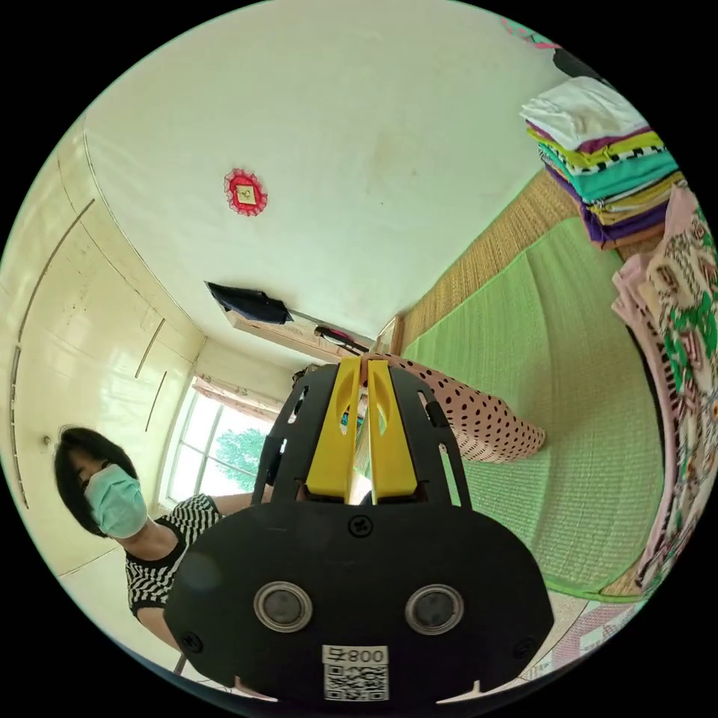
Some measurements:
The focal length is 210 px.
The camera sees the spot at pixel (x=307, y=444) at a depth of 3 in.
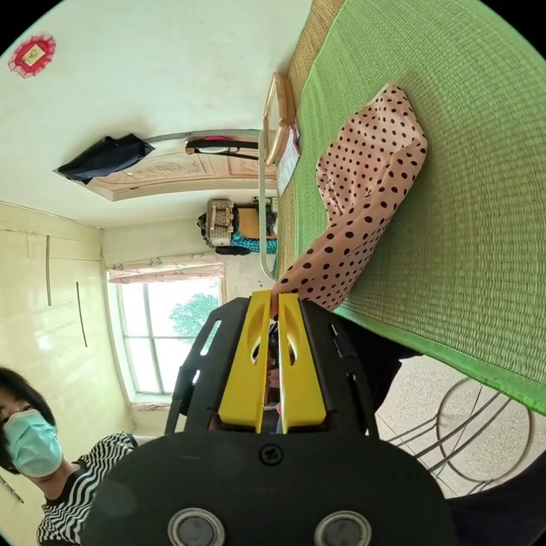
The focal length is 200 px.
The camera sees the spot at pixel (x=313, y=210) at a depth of 21 in.
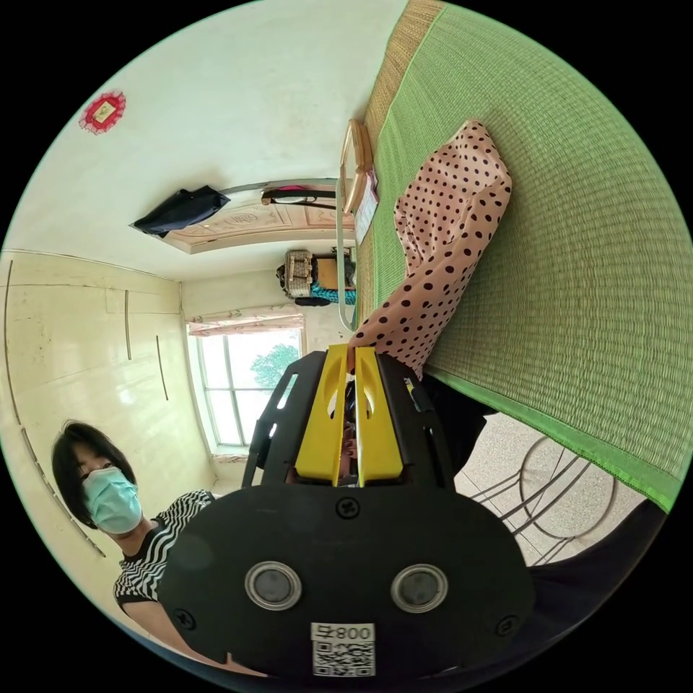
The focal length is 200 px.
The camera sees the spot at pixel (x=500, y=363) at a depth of 7 in.
